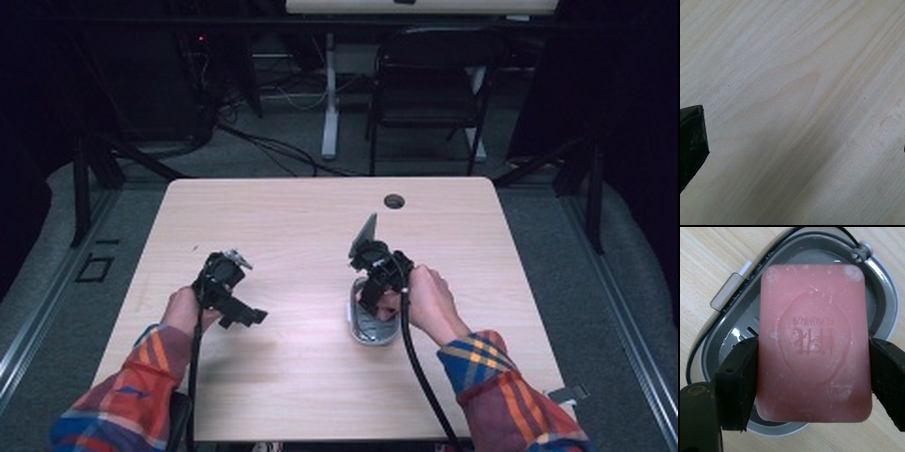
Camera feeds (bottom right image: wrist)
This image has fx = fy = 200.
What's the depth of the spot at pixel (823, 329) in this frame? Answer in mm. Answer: 87 millimeters.
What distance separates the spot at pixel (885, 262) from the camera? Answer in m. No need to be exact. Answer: 0.16 meters.
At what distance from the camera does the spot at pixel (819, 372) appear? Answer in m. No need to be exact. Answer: 0.09 meters.
